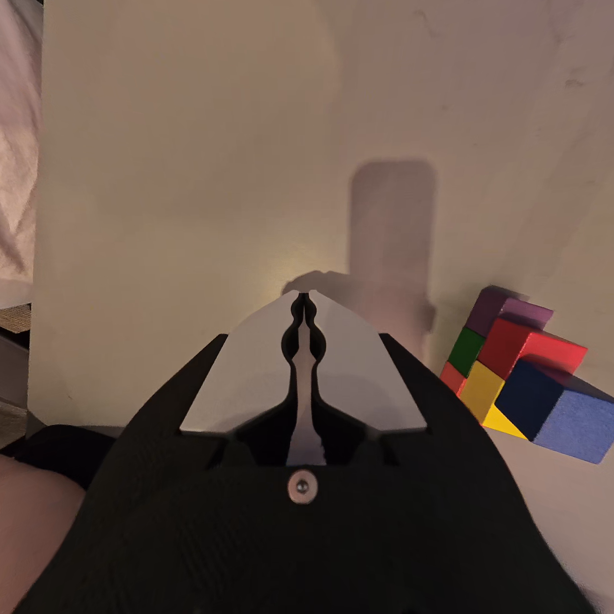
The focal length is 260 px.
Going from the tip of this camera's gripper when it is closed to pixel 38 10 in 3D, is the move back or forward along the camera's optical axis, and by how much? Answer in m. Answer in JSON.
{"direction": "forward", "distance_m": 0.076}

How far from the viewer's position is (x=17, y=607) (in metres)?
0.04

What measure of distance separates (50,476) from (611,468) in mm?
402

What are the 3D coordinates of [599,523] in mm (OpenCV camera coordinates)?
(207, 153, 182)

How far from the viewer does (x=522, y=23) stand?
0.13m

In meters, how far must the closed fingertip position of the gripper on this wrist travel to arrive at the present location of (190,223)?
0.09

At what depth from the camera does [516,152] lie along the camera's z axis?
0.14 meters

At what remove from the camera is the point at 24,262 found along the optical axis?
245 mm

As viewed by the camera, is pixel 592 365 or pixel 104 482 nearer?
pixel 104 482

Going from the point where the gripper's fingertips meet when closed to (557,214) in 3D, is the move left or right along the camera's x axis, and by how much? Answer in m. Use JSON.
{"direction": "right", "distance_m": 0.143}

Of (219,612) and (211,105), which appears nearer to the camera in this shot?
(219,612)

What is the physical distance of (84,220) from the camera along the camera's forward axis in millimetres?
177

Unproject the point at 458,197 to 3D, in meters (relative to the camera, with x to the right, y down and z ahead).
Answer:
(0.088, -0.064, 0.150)

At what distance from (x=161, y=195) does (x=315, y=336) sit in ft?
0.48

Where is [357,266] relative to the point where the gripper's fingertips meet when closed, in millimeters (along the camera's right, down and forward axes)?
(34, -19, 19)

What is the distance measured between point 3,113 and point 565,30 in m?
0.36

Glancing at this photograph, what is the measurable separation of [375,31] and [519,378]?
18.8cm

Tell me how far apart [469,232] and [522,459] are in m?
0.16

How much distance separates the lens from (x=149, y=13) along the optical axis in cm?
14.6

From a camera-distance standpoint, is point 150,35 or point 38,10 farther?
point 38,10

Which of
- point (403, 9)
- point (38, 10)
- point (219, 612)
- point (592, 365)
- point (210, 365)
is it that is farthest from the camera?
point (38, 10)

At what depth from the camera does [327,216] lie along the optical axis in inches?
6.28

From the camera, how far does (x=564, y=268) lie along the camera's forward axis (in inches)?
5.95

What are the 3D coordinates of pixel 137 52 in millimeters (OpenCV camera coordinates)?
(-99, -149, 151)

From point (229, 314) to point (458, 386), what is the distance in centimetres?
15.2

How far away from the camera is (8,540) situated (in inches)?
6.41

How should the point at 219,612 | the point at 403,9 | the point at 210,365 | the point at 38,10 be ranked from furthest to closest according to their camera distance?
the point at 38,10
the point at 403,9
the point at 210,365
the point at 219,612
